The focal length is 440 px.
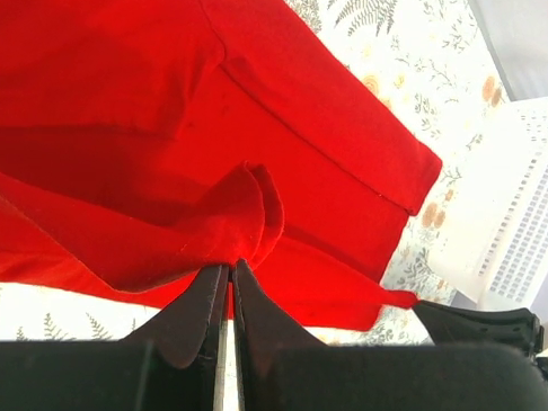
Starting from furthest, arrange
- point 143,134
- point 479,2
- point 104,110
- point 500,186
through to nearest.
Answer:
point 500,186
point 479,2
point 143,134
point 104,110

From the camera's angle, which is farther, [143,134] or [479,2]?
[479,2]

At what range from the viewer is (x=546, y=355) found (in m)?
0.499

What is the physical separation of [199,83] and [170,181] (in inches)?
2.92

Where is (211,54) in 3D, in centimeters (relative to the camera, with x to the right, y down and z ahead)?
(-4.5, -10.8, 31.5)

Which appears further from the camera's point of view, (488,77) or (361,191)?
(488,77)

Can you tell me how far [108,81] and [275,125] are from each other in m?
0.161

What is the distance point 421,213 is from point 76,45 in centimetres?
51.9

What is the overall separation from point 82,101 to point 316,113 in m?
0.222

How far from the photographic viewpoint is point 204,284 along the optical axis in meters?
0.112

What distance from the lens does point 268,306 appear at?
0.322 ft

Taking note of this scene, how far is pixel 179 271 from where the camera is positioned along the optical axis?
0.153 meters

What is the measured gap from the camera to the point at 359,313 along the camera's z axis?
590 millimetres

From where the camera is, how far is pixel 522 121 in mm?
669

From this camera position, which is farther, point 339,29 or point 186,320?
point 339,29

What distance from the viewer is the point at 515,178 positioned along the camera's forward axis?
2.093ft

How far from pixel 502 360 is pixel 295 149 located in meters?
0.387

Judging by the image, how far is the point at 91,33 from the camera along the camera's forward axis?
250 millimetres

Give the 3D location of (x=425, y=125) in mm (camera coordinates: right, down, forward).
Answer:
(190, -101, 577)

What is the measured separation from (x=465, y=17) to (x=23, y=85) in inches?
20.71

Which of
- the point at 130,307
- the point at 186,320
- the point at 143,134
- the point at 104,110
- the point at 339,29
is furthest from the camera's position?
the point at 339,29

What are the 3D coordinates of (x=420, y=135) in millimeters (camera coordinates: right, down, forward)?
(182, -87, 574)

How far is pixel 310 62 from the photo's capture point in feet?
1.275
